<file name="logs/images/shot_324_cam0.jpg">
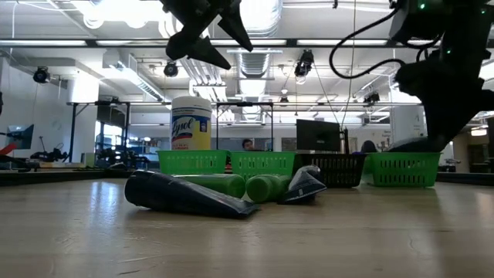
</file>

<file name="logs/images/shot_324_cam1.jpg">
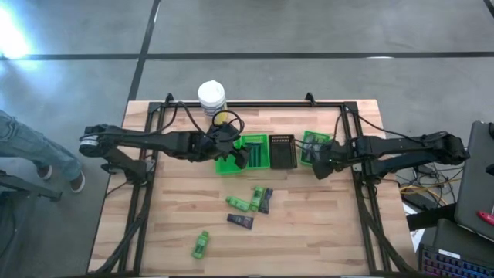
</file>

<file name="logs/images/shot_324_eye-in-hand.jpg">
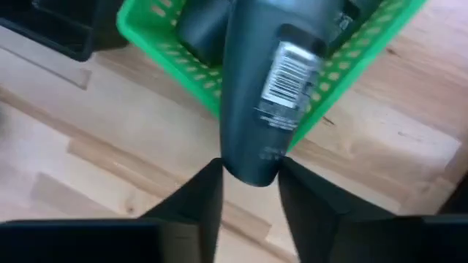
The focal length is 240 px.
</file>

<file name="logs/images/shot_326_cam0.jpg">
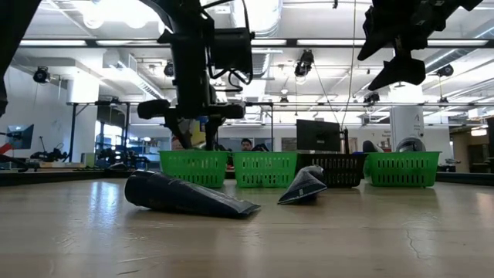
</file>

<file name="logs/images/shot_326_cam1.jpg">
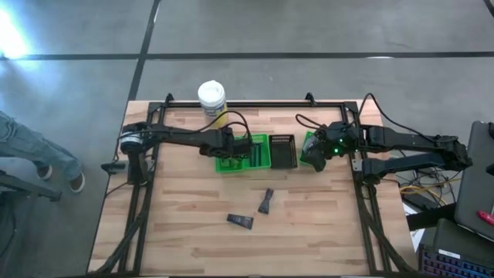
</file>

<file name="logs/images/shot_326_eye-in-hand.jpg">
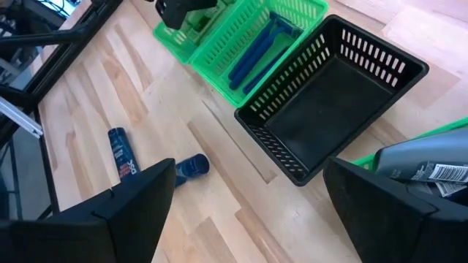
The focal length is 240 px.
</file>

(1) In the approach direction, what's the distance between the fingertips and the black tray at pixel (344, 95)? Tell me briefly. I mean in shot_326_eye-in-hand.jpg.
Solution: 178 mm.
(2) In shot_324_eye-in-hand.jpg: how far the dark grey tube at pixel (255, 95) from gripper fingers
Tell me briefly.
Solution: Roughly 39 mm.
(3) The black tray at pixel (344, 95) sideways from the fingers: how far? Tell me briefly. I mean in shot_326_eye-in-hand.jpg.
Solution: Probably 120 mm to the right.
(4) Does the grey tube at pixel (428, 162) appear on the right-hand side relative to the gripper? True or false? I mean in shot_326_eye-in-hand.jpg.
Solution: True
